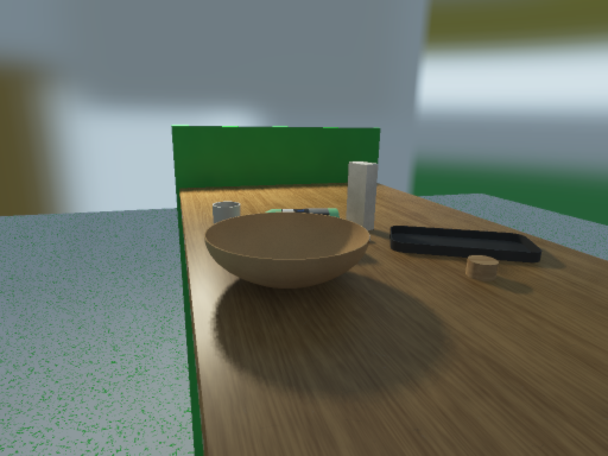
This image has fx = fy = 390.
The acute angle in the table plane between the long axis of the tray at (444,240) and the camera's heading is 80°.
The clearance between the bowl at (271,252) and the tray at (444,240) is 0.102 m.
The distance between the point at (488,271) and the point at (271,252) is 0.286 m.
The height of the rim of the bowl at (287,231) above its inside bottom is 0.054 m.
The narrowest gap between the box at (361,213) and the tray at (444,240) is 0.040 m.
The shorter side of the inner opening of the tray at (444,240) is 0.100 m.
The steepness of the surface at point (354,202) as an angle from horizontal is 90°.
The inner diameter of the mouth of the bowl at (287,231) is 0.198 m.
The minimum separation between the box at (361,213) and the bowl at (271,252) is 0.145 m.
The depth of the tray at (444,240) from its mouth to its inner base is 0.014 m.
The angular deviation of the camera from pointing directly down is 74°.
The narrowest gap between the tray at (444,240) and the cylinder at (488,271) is 0.051 m.
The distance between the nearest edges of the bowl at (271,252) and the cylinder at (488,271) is 0.140 m.
